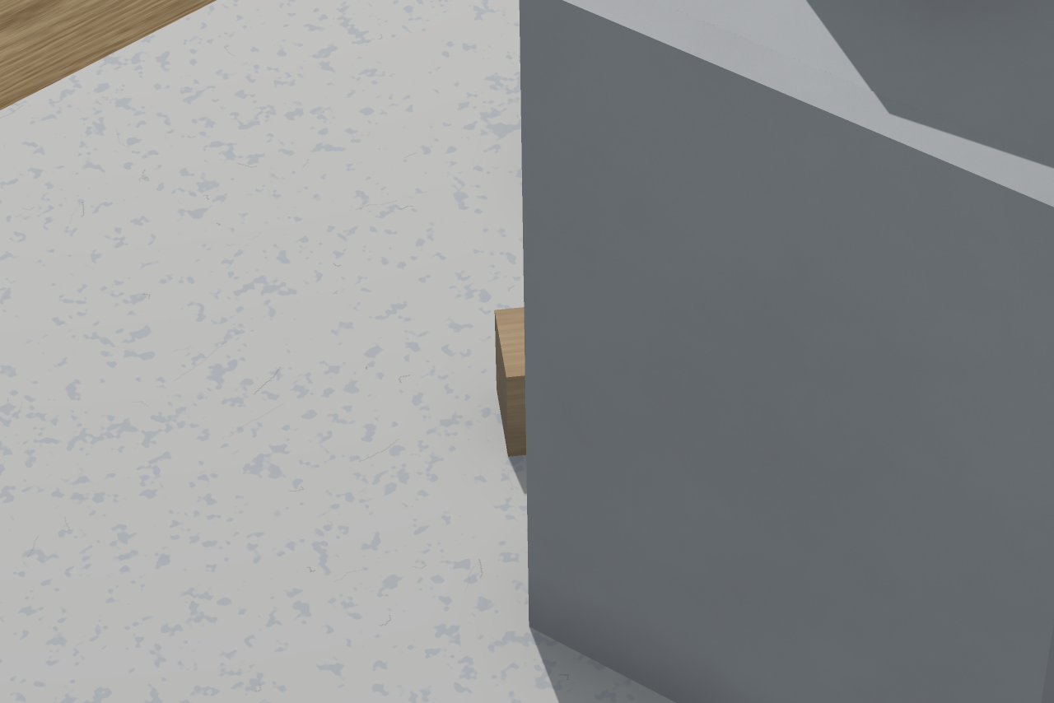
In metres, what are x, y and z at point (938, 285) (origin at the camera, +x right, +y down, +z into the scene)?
(0.126, -0.020, 0.994)

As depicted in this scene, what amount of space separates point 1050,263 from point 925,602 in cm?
17.3

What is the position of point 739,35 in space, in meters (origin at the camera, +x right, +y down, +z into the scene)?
(0.066, -0.098, 1.003)

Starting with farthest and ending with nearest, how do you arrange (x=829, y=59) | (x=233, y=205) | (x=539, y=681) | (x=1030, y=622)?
(x=233, y=205) > (x=539, y=681) > (x=1030, y=622) > (x=829, y=59)

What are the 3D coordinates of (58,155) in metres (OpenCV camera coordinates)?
(-0.208, -0.087, 1.440)

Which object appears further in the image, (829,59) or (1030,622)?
(1030,622)

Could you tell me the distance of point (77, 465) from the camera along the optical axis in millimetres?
1306

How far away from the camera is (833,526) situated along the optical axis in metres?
1.097

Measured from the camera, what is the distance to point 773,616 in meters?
1.148

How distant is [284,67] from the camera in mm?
1481

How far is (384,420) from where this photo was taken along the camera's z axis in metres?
1.322

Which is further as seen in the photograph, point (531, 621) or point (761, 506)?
point (531, 621)

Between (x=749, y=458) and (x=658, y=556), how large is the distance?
8.0 cm

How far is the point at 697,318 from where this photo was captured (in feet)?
3.517

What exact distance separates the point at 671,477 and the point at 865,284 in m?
0.147

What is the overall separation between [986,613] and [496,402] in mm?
307

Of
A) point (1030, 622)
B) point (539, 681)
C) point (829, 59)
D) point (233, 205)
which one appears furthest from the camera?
point (233, 205)

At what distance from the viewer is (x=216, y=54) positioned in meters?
1.488

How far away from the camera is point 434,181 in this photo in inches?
56.10

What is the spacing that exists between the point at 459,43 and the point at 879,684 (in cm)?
46.6

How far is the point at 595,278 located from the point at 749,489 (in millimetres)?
92

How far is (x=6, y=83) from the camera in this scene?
2698 millimetres
